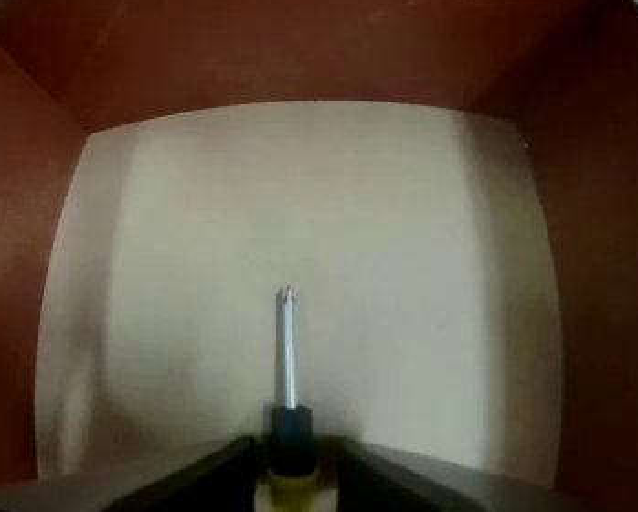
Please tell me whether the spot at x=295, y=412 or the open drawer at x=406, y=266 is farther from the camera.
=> open drawer at x=406, y=266
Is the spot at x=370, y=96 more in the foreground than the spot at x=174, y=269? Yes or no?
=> no
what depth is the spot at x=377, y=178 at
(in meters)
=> 0.136
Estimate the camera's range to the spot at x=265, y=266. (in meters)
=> 0.121
